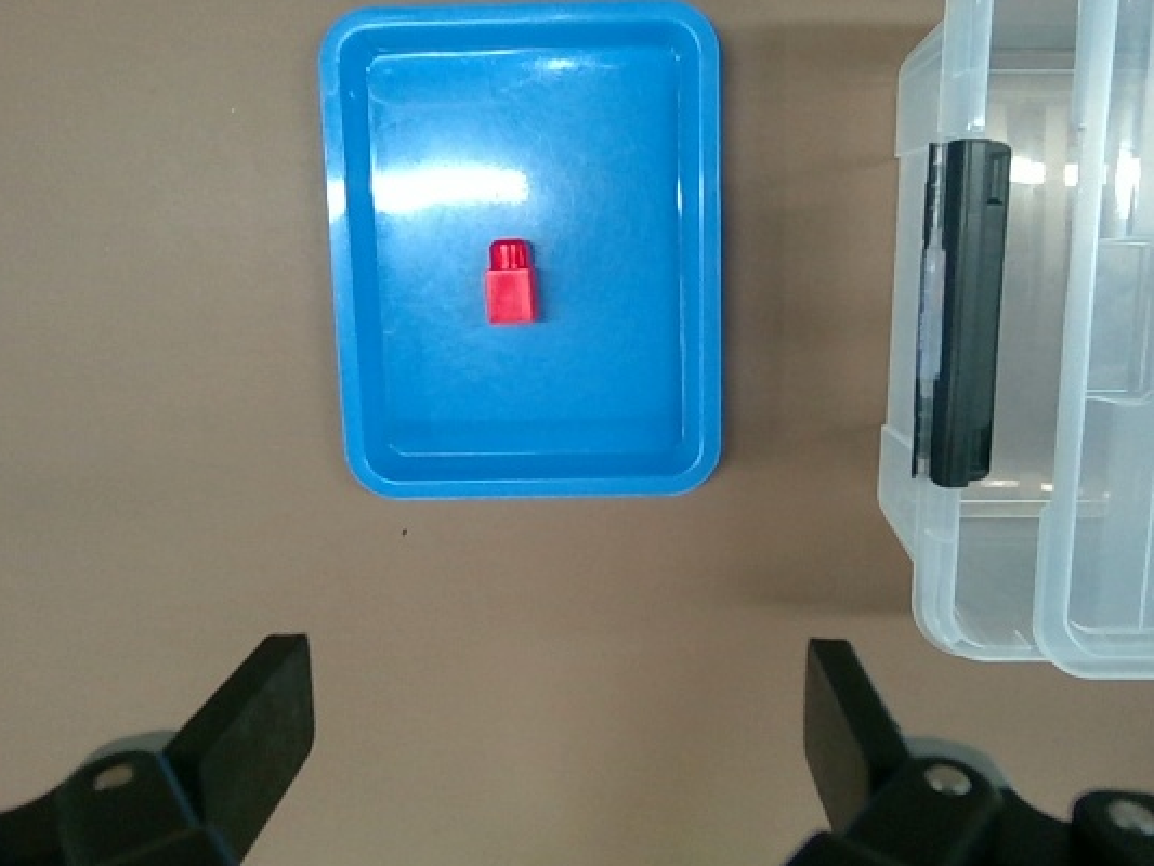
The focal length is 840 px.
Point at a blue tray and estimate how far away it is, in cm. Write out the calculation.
Pixel: (548, 124)
Endpoints: (518, 5), (526, 494)
Size in pixels = sqrt((526 - 518)**2 + (494 - 5)**2) = 489 px
True size ~ 33.0 cm
Distance = focal length * true size / size in pixels = 840 * 33.0 / 489 = 56.7 cm
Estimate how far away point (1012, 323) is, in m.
0.596
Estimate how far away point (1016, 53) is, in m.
0.563
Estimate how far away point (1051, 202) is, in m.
0.583
